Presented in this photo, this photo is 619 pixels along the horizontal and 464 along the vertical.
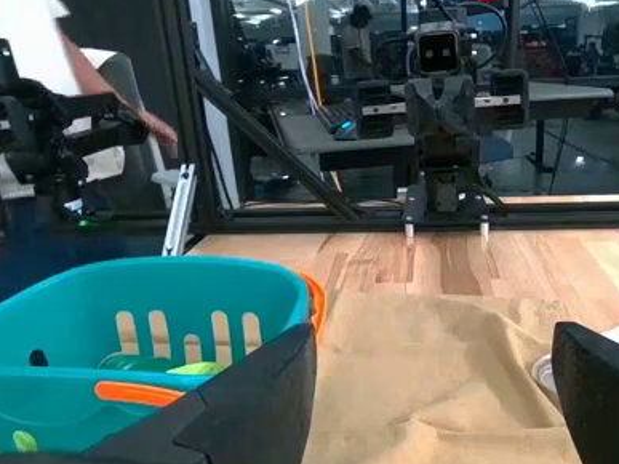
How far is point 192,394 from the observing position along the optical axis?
0.249 feet

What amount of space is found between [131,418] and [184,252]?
0.496 metres

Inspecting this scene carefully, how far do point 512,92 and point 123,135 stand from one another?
0.637 metres

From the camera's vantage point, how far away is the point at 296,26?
143.31 inches

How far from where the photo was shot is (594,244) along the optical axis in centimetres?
63.7

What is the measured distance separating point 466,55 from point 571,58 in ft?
10.962

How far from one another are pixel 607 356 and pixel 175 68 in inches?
29.63

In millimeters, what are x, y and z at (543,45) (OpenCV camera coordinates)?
(1579, -1266, 3355)

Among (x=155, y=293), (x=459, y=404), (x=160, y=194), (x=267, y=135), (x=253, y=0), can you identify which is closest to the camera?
(x=459, y=404)

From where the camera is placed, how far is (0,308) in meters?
0.395

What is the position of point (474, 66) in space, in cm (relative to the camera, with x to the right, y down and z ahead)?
(18.6, -18.7, 57.1)

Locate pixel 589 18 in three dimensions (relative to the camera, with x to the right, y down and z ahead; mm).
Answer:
(1845, -1418, 3229)

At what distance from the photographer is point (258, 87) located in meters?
3.868

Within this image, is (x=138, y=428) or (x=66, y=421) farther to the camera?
(x=66, y=421)

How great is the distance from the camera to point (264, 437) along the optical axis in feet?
0.247

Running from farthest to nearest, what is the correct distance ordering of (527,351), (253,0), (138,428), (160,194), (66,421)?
(253,0) > (160,194) > (527,351) > (66,421) > (138,428)

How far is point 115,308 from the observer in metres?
0.442

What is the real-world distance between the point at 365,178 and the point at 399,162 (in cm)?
8.7

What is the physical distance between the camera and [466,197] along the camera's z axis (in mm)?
758

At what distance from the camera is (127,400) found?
0.870 feet

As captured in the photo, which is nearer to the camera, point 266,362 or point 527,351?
point 266,362

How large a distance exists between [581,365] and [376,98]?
52.6 centimetres

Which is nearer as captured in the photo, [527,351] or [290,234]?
[527,351]
